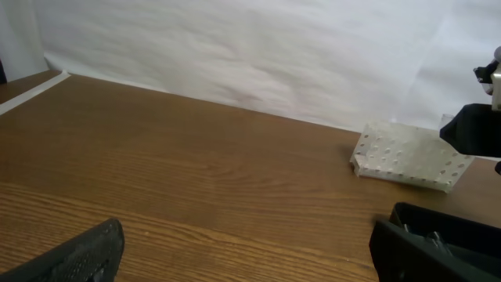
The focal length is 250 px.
> Give your best guess for how wide the rack at <410, 154> is. Give it in inches.
4 inches
> What distance separates the tray at <450, 231> from the camera in inches?
13 inches
> distance from camera to the rack at <410, 154> in inches?
17 inches
